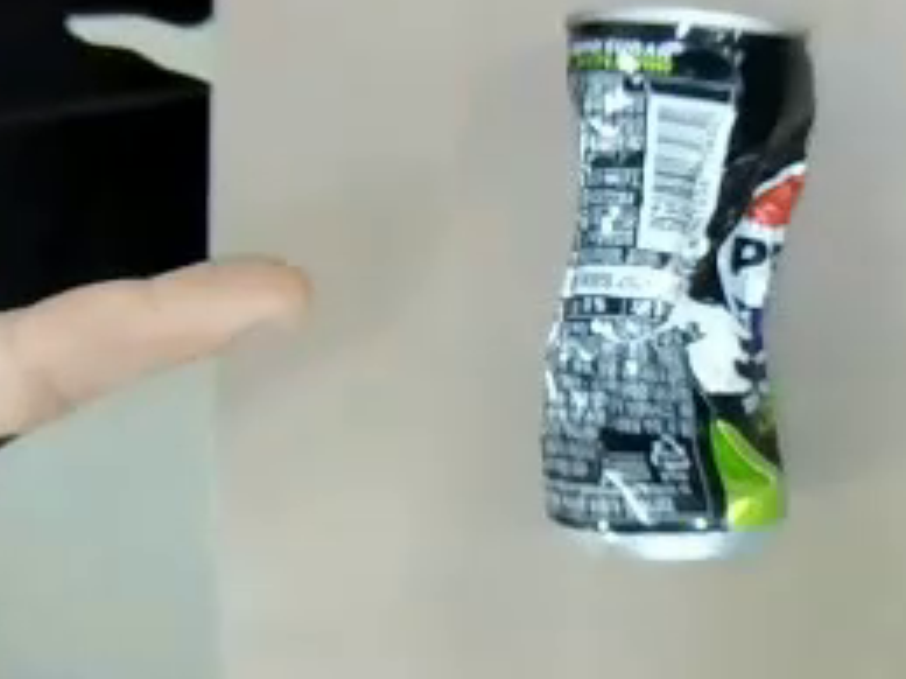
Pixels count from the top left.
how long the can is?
107 mm.
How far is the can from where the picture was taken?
234 mm.
